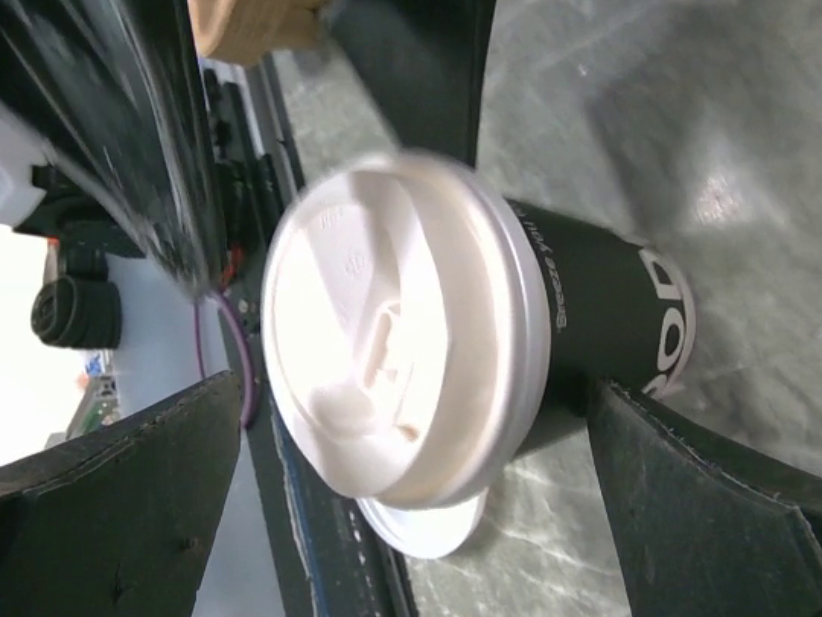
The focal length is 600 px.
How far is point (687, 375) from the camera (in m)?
0.204
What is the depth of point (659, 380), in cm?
18.3
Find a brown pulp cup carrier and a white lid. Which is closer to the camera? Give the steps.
Brown pulp cup carrier: at (250, 12), depth ~ 32.9 cm
White lid: at (405, 314), depth ~ 12.2 cm
Compare the depths: 12.2 < 32.9
Answer: white lid
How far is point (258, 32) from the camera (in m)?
0.343
